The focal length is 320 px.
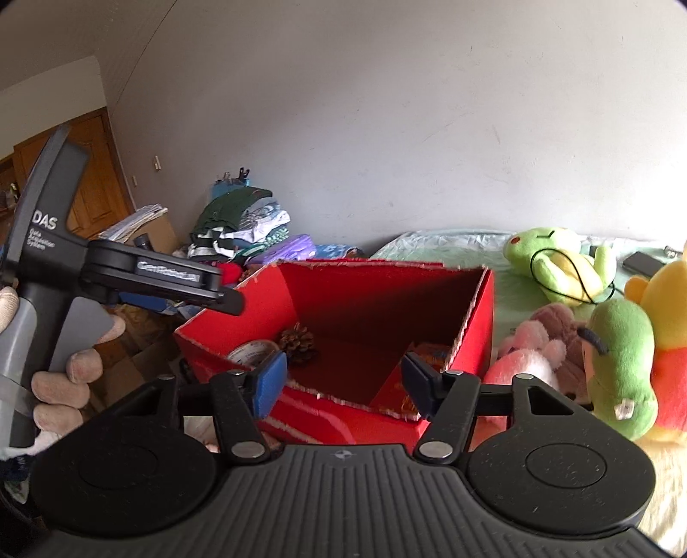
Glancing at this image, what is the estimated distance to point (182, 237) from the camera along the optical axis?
5.761 feet

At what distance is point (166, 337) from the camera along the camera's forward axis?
1300 mm

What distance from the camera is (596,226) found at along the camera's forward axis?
0.524m

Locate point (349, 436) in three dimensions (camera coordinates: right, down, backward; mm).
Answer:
(4, 111, -205)

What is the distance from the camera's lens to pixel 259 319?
1.460ft

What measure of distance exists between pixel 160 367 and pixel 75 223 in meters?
1.607

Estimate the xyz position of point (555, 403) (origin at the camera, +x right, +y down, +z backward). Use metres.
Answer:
(0.058, 0.034, -0.069)

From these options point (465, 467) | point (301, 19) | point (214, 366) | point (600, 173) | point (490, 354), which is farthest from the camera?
point (301, 19)

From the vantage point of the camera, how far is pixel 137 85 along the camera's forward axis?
1398 mm

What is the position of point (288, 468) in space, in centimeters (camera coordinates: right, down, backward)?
(-1.0, 3.4, -5.0)

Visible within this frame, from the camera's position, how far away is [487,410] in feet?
0.267

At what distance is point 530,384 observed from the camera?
0.254ft

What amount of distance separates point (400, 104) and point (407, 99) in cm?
2.4

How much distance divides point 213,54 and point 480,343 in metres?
1.294

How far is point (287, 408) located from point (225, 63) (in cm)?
119.7

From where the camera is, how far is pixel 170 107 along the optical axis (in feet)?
4.184

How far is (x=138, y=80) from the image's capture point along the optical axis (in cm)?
136.7

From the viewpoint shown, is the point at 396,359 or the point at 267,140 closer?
the point at 396,359

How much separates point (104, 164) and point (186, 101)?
5.009 feet

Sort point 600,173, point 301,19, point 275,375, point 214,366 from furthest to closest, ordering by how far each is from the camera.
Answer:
point 301,19
point 600,173
point 214,366
point 275,375

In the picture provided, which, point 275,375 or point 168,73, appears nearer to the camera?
point 275,375

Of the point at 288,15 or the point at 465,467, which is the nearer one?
the point at 465,467

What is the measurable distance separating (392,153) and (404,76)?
0.203 m
